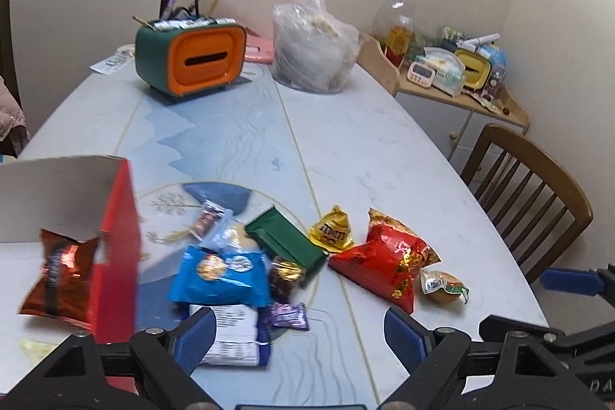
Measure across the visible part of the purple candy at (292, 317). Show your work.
Actual size ≈ 3.5 cm
Edges: (270, 317), (307, 317)
Apparent size = 307 − 270 = 37 px
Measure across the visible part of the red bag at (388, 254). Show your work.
Actual size ≈ 7.2 cm
Edges: (368, 290), (402, 231)
Apparent size = √((402 − 368)² + (290 − 231)²) = 68 px
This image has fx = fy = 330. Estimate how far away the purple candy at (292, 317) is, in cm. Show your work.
Depth = focal length × actual size ÷ apparent size = 330 × 3.5 ÷ 37 = 31.2 cm
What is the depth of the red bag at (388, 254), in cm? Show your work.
Depth = focal length × actual size ÷ apparent size = 330 × 7.2 ÷ 68 = 34.9 cm
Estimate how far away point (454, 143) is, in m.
0.98
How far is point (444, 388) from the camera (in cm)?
7.0
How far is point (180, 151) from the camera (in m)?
0.47
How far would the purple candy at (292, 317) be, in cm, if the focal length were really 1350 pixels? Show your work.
Depth = focal length × actual size ÷ apparent size = 1350 × 3.5 ÷ 37 = 127.7 cm
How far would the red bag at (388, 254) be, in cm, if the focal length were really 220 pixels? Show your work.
Depth = focal length × actual size ÷ apparent size = 220 × 7.2 ÷ 68 = 23.3 cm
